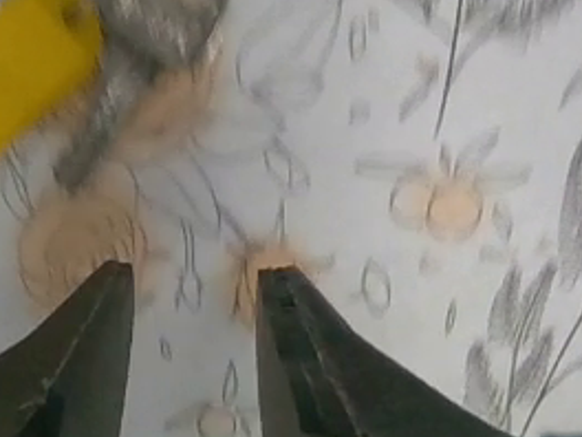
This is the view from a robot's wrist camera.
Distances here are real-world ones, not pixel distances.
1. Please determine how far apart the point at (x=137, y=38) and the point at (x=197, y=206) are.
35mm
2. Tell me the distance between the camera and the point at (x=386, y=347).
173mm
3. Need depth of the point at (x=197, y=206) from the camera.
170mm
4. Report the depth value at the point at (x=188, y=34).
166mm
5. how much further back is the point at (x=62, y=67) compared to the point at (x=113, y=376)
45mm
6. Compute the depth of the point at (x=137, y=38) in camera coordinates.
165mm
